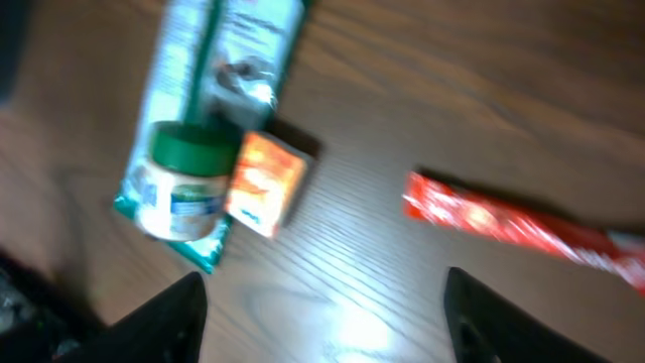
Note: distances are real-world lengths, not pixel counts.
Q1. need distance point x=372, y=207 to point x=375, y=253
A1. about 0.038 m

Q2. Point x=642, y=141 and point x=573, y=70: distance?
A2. about 0.057 m

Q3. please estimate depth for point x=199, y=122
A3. about 0.303 m

